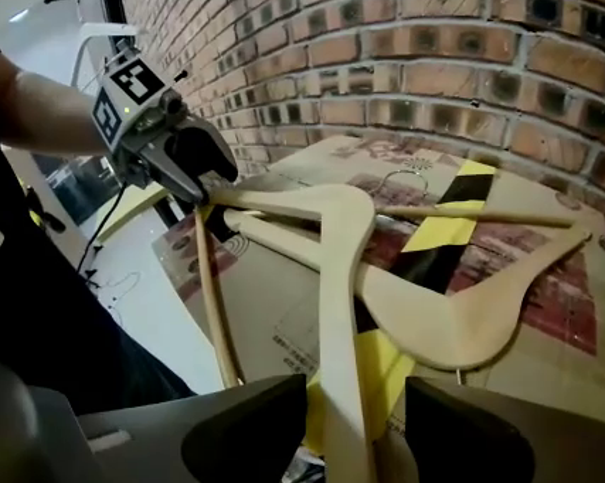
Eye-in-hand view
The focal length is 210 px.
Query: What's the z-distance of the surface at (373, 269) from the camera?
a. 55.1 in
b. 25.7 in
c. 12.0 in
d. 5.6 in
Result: d
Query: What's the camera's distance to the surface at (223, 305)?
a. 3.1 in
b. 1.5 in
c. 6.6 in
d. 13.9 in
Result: c
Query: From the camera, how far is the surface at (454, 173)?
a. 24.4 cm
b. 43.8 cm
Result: a
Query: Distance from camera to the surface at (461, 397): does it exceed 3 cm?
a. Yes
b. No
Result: a
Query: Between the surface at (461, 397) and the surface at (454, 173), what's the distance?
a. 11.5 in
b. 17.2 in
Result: a
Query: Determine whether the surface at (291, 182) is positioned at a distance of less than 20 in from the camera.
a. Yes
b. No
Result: a
